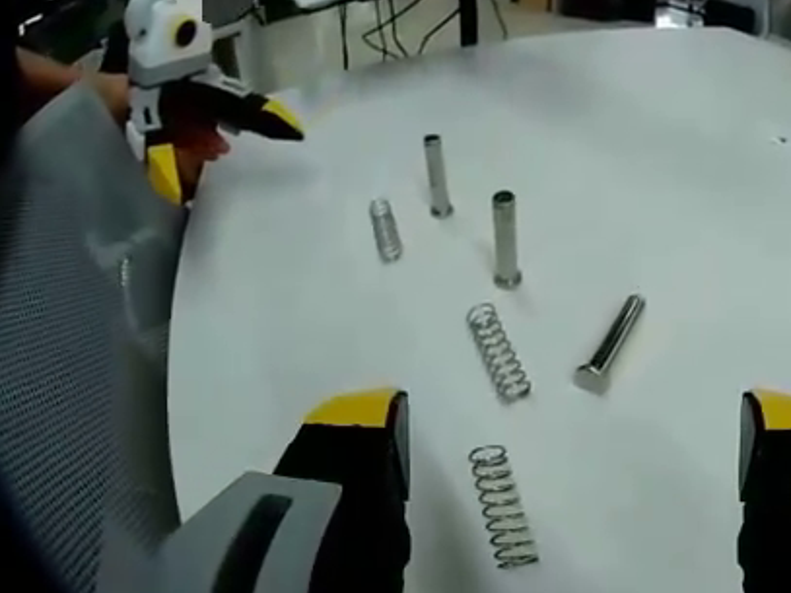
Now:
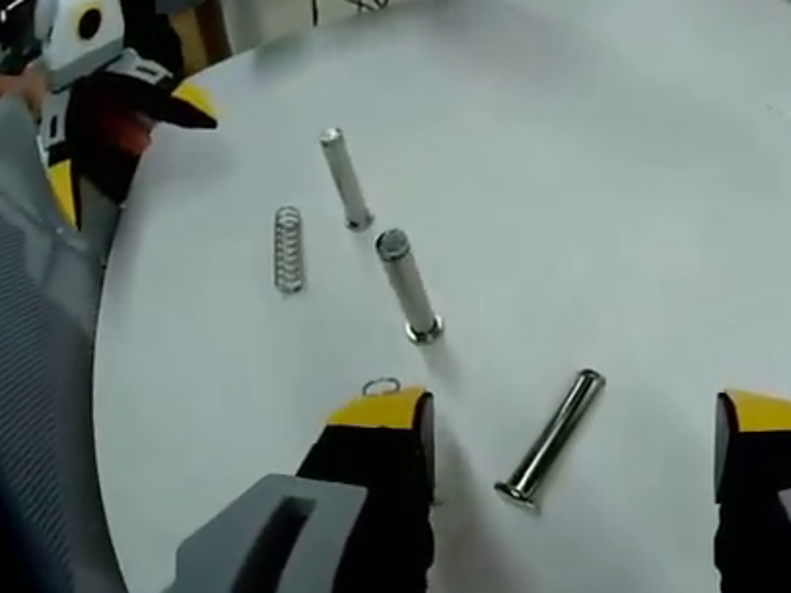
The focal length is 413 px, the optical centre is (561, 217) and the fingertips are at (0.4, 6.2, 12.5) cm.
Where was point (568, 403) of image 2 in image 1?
[623, 315]
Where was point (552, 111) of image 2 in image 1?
[582, 138]
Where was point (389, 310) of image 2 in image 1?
[476, 268]
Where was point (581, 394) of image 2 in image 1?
[632, 308]
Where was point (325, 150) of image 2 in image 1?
[426, 147]
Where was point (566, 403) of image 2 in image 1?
[621, 315]
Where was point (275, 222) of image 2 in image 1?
[368, 210]
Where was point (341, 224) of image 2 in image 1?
[426, 213]
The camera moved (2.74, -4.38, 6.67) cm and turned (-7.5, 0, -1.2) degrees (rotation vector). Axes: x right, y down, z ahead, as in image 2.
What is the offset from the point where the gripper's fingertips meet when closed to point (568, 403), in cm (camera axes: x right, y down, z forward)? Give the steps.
Match in image 1: (623, 315)
Lens distortion: small
Corrected for the turn = (623, 315) rotated by (7.5, 0, 1.2) degrees = (620, 261)
Parallax in y = 261 - 403 = -142 px
Pixels from centre = 261 - 217 = 44 px
Depth = (focal length * move down - pixels from centre * move ahead) / parallax = (413 * (-4.38) - 44 * 6.67) / (-142) = (-1808.94 - 293.48) / (-142) = -2102.42 / (-142) = 14.8 cm
Right of the camera: about 0.3 cm
Down from the camera: about 7.2 cm
From the fingertips = (right, down, depth) - fingertips = (0.3, 7.2, 14.8) - (0.4, 6.2, 12.5) = (-0.1, 1.0, 2.3) cm
Would the fingertips close on that exact spot? no
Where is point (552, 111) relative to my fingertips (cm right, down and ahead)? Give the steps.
Match in image 1: (582, 138)
Lens distortion: small
Corrected for the turn = (582, 138) rotated by (7.5, 0, 1.2) degrees = (585, 81)
Parallax in x = 585 - 552 = 33 px
Pixels from centre = 585 - 561 = 24 px
Depth = (focal length * move right - pixels from centre * move ahead) / parallax = (413 * 2.74 - 24 * 6.67) / 33 = (1131.62 - 160.08) / 33 = 971.54 / 33 = 29.4 cm
Right of the camera: about -0.6 cm
Down from the camera: about -7.7 cm
From the fingertips = (right, down, depth) - fingertips = (-0.6, -7.7, 29.4) - (0.4, 6.2, 12.5) = (-1.0, -13.9, 16.9) cm
Would the fingertips close on that exact spot? no
